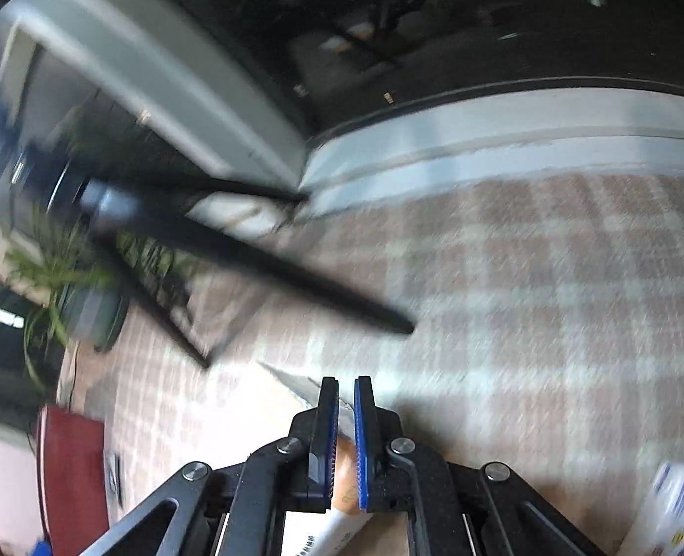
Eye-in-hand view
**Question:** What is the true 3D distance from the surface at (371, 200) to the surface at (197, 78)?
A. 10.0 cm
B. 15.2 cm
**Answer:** B

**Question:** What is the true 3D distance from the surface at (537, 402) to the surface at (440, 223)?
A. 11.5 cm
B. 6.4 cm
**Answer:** A

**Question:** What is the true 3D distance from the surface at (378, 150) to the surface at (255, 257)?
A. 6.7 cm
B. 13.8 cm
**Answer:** B

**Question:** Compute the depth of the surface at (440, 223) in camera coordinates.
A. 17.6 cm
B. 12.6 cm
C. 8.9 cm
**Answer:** A

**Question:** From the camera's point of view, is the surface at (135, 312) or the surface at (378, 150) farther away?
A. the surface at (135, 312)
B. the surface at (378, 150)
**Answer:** A

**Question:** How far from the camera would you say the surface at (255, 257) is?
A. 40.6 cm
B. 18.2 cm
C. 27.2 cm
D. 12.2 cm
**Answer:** D

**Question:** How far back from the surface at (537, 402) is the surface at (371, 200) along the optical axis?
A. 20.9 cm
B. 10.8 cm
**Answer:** B

